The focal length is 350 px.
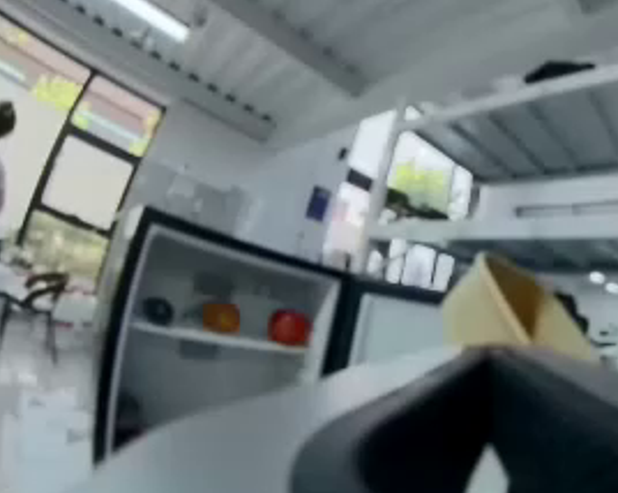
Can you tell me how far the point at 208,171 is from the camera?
12.956 ft

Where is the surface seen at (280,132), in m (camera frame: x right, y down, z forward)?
(-0.373, -1.261, 4.035)

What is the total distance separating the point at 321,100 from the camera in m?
3.33

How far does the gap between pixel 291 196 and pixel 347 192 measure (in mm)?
800

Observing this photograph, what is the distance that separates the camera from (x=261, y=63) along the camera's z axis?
3050 millimetres

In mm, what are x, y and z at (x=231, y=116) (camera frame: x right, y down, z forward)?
(-936, -1414, 4048)

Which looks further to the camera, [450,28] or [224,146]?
[224,146]

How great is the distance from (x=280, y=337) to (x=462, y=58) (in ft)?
6.27

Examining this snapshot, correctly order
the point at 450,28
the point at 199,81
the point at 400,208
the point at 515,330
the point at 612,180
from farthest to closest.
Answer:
the point at 400,208 > the point at 199,81 > the point at 450,28 > the point at 612,180 > the point at 515,330

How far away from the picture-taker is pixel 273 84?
3.34 metres

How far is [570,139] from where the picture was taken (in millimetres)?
909

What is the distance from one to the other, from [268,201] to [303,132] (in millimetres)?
1013

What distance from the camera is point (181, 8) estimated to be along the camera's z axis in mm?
2607

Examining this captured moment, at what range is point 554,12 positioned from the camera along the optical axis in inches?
48.19

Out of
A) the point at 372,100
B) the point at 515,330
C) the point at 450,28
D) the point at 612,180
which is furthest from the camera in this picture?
the point at 372,100

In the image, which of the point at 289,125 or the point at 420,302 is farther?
the point at 289,125

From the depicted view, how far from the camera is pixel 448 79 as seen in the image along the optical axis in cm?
187.9

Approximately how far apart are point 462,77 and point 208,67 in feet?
8.82

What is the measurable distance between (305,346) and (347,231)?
404.3 cm

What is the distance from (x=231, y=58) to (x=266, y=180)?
147.1cm

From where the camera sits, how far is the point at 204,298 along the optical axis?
0.85m

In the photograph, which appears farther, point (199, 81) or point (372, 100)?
point (199, 81)

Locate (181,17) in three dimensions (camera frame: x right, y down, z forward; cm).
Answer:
(-121.9, -178.1, 273.3)
